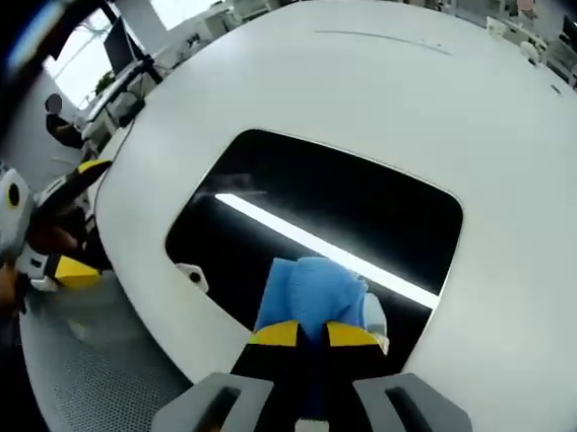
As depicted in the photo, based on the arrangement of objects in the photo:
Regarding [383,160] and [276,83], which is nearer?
[383,160]

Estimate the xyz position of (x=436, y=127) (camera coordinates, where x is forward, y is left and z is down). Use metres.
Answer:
(0.167, -0.149, -0.094)

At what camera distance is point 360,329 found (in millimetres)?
92

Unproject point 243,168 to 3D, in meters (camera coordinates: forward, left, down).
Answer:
(0.199, 0.044, -0.045)

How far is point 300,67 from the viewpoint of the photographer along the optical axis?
0.274 meters

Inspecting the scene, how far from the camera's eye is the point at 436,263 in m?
0.117

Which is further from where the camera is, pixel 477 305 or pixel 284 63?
pixel 284 63

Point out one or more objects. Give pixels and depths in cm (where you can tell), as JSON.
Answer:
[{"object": "blue cleaning cloth", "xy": [310, 291], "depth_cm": 11.0}, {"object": "mirror", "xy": [310, 202]}, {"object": "ceiling light strip", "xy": [320, 247], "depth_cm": 14.6}]

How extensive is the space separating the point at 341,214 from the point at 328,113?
12.4 centimetres

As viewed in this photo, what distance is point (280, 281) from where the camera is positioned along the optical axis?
0.127 m

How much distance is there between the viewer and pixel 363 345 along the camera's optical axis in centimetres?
7.6

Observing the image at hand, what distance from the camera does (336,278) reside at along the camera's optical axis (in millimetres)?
115

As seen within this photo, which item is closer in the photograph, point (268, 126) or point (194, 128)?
point (268, 126)

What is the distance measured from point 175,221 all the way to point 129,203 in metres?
0.137

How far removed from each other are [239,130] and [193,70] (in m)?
0.410

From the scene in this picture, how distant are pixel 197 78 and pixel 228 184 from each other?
379 millimetres

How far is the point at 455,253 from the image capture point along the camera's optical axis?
0.117 m

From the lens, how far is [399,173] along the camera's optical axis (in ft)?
0.498
